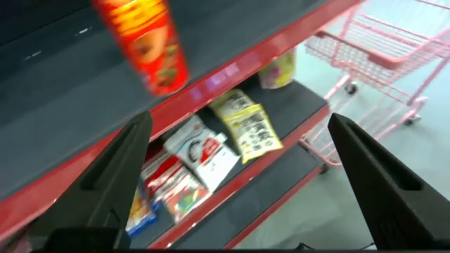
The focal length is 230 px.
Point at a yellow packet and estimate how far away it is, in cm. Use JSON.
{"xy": [256, 140], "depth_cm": 73.7}
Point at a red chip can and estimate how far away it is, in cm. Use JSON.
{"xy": [138, 20], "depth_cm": 25.7}
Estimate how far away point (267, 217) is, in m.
1.027
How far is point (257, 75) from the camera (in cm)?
91.7
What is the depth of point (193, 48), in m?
0.405
